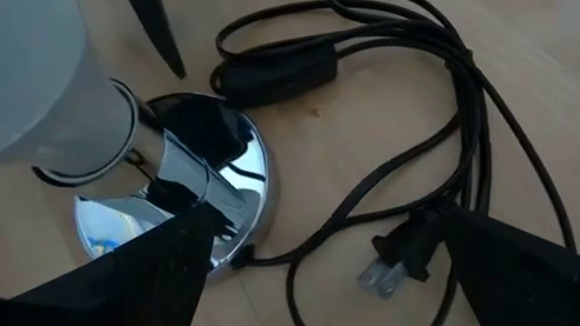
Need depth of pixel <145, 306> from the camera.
Estimated at 70 mm.

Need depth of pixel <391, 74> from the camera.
Estimated at 199 mm.

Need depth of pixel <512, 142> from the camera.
Estimated at 176 mm.

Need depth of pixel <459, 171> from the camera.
Estimated at 171 mm.

